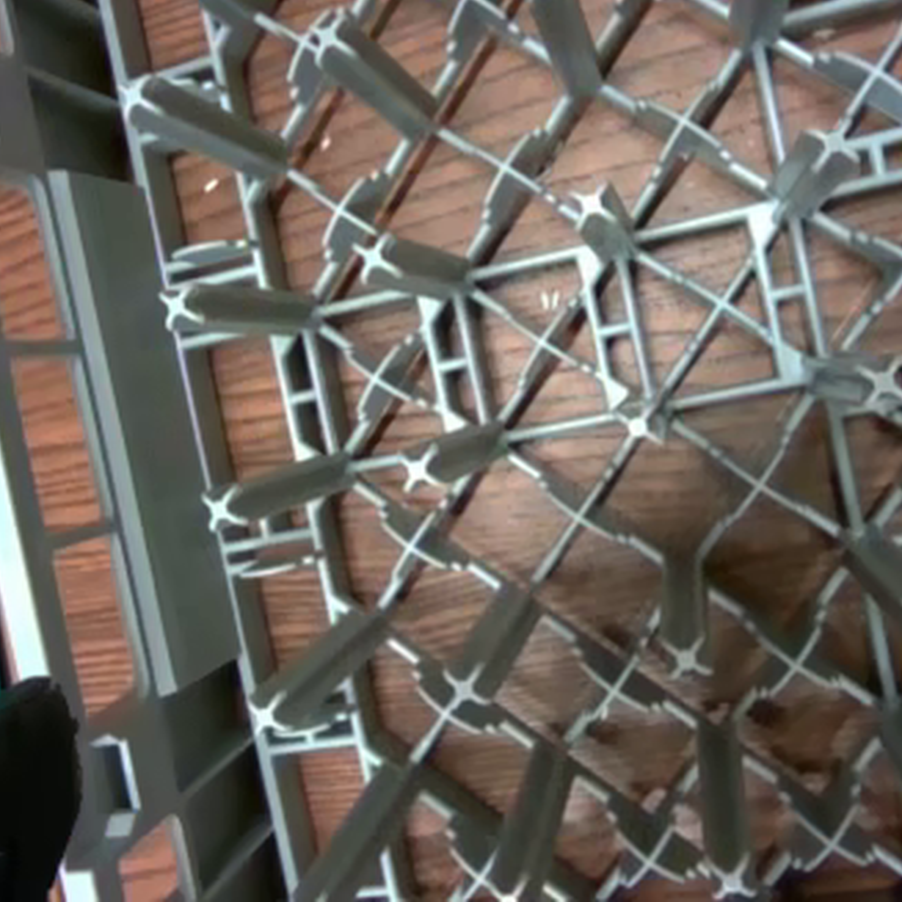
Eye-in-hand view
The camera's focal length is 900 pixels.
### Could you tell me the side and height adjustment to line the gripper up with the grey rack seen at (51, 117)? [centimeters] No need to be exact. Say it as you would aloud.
fourteen centimetres left, then four centimetres up

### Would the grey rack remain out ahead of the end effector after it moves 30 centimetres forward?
no

